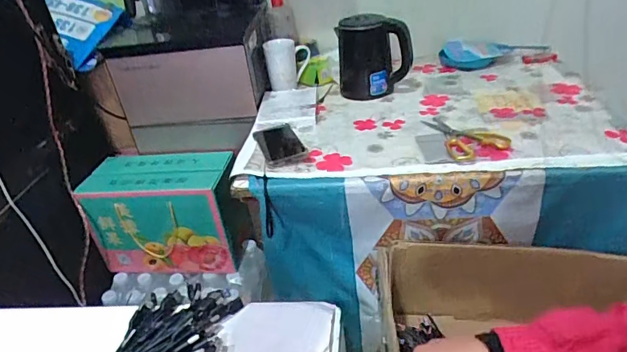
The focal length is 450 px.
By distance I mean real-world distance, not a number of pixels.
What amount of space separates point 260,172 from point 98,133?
1.632ft

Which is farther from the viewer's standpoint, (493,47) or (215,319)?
(493,47)

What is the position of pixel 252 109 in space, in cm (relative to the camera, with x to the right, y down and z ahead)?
(-13.8, -14.9, 101.8)

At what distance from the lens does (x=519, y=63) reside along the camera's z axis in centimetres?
114.8

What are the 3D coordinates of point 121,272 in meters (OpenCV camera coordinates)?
(-0.458, 0.229, 1.083)

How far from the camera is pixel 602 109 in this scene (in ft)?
2.982

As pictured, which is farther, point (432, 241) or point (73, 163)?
point (73, 163)

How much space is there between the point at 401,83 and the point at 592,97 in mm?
400

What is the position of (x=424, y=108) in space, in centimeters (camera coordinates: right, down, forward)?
(24.2, -14.6, 98.4)

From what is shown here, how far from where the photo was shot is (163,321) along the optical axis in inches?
22.22

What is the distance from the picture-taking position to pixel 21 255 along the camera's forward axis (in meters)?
0.853

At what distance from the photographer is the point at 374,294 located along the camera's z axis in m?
0.900

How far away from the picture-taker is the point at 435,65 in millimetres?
1204

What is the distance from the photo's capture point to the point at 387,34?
1021 mm

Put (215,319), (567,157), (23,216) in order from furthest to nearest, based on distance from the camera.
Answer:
(23,216), (567,157), (215,319)

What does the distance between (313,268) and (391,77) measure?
47.6 cm

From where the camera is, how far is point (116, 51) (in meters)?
0.950

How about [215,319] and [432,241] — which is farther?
[432,241]

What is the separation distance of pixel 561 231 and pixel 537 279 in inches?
3.99

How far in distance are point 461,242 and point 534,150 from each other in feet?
0.656

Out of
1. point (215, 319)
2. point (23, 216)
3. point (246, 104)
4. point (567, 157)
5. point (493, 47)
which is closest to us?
point (215, 319)

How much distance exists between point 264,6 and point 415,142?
1.777ft

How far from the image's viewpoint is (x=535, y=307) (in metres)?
0.838
